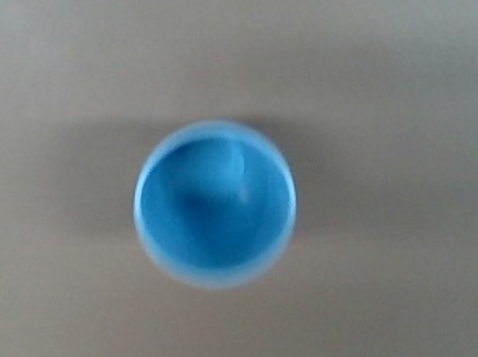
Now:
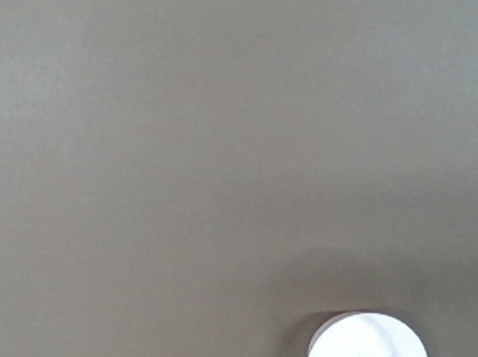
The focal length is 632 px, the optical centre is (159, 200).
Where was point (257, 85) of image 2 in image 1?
[325, 159]
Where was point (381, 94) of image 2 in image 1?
out of view
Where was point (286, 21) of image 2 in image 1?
[379, 70]
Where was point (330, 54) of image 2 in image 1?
[437, 122]
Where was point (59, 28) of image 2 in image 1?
[36, 57]
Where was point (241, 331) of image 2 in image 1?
out of view
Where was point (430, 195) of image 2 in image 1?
out of view
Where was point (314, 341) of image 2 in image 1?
out of view
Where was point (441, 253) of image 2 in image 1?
out of view
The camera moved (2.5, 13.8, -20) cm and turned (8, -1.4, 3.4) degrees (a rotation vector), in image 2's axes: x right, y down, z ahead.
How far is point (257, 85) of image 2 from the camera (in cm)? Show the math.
Match in image 1: (325, 159)
Lens distortion: small
Without the rotation = (325, 159) rotated by (-8, 1.4, -3.4) degrees = (341, 237)
Parallax in y = 237 − 85 = 152 px
Pixels from centre = 237 − 200 = 37 px
Depth = (focal length × move down − pixels from centre × move ahead) ÷ parallax = (632 × 13.8 − 37 × (-20)) ÷ 152 = (8721.6 − (-740)) ÷ 152 = 9461.6 ÷ 152 = 62.2 cm
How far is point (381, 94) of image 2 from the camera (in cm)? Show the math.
Match in image 1: out of view, so can't triangulate
Depth ≈ 61.9 cm
